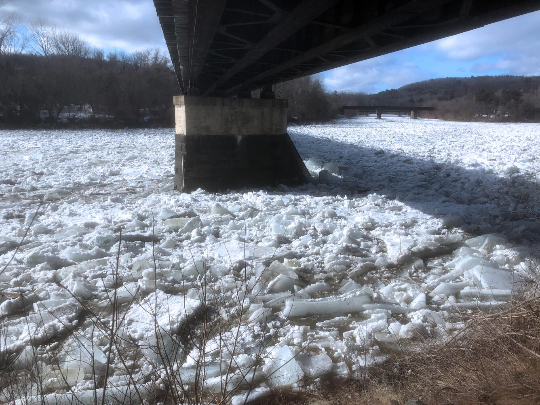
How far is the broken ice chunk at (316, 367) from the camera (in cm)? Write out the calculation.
Opposite edges: (298, 363), (332, 363)
Physical span ~ 35.3 cm
Apparent span = 332 - 298 = 34 px
Focal length ~ 370 px
Distance = focal length * physical span / apparent span = 370 * 35.3 / 34 = 384.1 cm
